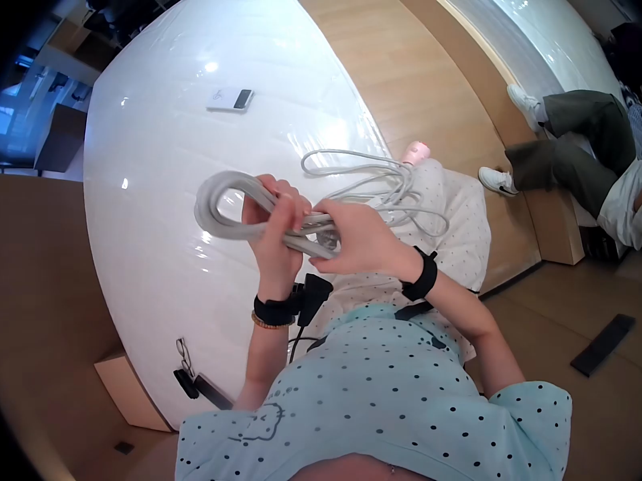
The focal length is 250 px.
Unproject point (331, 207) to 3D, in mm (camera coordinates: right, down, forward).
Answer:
(13, -39, 290)

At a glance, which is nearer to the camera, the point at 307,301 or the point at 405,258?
the point at 405,258

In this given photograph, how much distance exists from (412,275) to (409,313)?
0.139 meters

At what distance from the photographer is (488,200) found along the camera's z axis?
3.114ft

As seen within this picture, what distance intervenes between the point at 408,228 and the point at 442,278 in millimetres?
193

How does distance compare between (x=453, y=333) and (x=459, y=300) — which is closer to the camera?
(x=459, y=300)

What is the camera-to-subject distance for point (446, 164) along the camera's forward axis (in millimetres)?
939

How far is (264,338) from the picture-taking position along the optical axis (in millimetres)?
309

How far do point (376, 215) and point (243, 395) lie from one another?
1.011 feet

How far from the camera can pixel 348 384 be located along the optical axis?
200mm

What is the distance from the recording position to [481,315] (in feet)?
0.904

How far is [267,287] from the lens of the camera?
276 millimetres

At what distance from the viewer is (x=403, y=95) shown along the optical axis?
0.989 meters

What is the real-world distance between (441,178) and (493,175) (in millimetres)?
638

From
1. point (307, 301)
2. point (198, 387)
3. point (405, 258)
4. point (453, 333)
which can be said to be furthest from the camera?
point (198, 387)

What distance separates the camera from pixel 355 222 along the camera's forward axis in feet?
0.924

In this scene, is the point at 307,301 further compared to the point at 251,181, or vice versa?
the point at 307,301

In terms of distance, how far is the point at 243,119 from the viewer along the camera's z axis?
0.571 meters

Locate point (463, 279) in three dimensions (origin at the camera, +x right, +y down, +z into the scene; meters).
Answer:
(0.291, 0.079, 0.442)

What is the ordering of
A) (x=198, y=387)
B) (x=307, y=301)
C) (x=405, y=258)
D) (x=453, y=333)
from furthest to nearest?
(x=198, y=387), (x=453, y=333), (x=307, y=301), (x=405, y=258)

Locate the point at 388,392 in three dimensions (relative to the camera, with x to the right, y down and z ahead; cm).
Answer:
(5.9, 13.8, 18.7)

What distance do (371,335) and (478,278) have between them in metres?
0.312

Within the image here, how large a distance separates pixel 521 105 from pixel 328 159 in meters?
0.861
